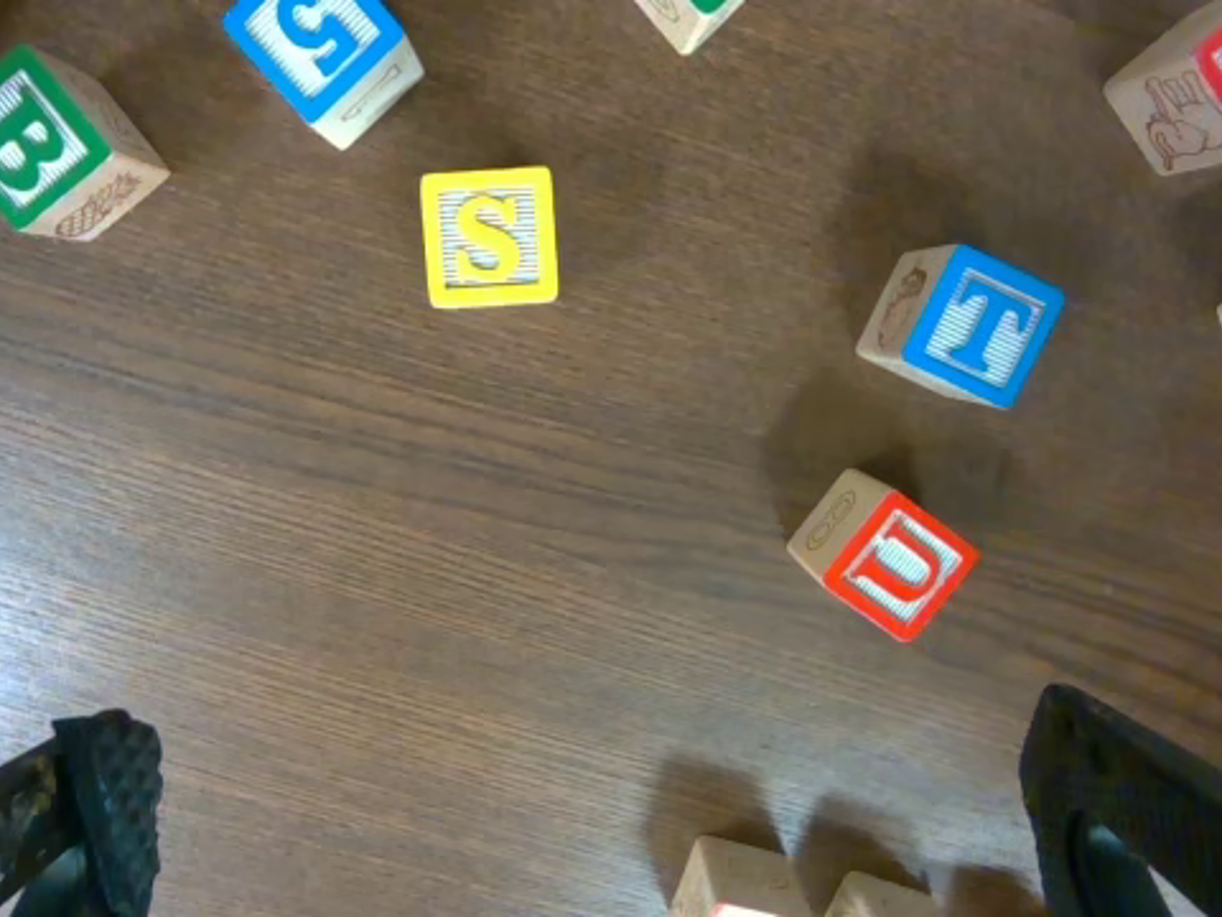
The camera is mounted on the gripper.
[request] Would it be wrong to say the cube near (x=963, y=317) is in the left half of the picture?
[reply] yes
[request] Relative to the block near (x=42, y=138), is the camera's pointing error a rightward one?
[reply] yes
[request] If you reflected this image in a mirror held along its side edge, would the reflection show the cube near (x=963, y=317) to the right or left of the block near (x=42, y=138)?
[reply] left
